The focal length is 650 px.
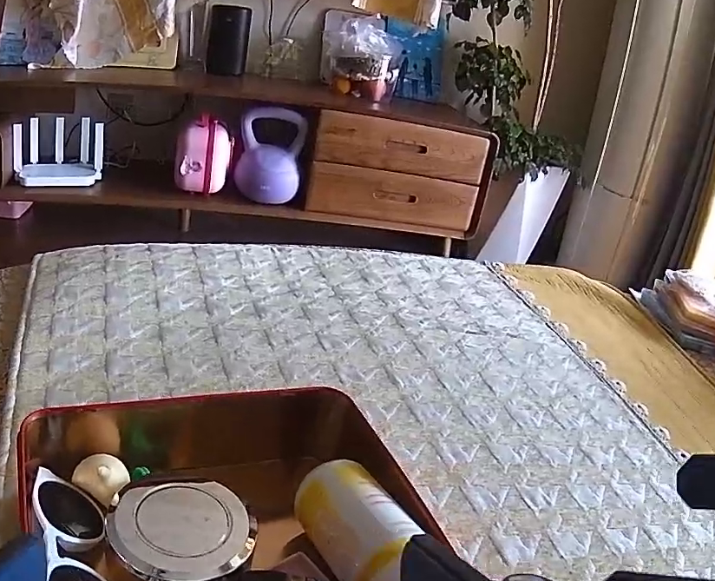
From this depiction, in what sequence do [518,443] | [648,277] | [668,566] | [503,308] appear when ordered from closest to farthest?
1. [668,566]
2. [518,443]
3. [503,308]
4. [648,277]

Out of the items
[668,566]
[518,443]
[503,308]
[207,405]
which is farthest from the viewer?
[503,308]

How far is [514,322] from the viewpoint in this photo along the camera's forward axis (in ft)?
2.15

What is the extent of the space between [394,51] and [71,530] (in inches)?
69.22

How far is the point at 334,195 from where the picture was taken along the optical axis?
178.6cm

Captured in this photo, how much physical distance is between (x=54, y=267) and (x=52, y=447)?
27.9cm

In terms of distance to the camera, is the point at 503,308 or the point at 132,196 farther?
the point at 132,196

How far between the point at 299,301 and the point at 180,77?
1345 mm

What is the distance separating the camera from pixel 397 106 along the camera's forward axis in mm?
1854

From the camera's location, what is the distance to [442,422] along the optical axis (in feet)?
1.54

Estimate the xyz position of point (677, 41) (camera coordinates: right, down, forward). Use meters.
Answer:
(0.983, -0.763, 1.682)

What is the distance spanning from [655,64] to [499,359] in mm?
1594

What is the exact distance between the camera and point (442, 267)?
2.444 ft

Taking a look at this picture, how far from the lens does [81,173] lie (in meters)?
1.70

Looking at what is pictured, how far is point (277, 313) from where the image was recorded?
0.56 metres

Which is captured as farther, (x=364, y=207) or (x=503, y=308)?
(x=364, y=207)

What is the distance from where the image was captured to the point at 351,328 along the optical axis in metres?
0.57

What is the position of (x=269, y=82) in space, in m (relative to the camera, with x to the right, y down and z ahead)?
(-0.232, -0.602, 1.803)

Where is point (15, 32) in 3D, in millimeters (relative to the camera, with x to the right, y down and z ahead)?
(-961, -811, 1638)

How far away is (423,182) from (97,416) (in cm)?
159.5

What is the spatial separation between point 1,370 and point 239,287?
23.2 centimetres

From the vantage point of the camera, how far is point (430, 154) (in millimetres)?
1793
